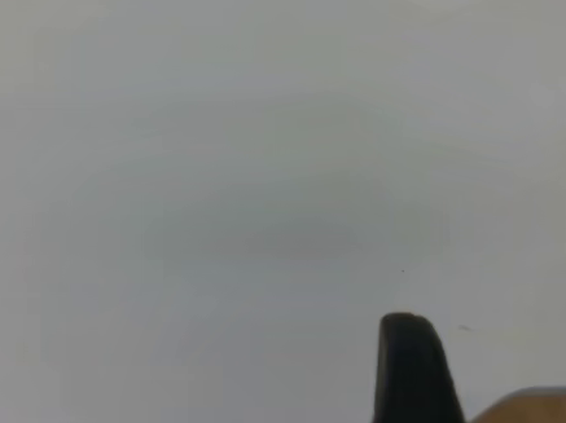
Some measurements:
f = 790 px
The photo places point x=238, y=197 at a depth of 20 inches.
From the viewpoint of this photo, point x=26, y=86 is 22 inches away.
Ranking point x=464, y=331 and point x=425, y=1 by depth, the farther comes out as point x=425, y=1.
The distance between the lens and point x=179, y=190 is 20 inches.
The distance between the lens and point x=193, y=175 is 21 inches.
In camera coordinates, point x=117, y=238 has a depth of 20 inches.
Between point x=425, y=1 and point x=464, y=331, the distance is 10 inches.
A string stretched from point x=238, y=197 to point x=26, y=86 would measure 7 inches.
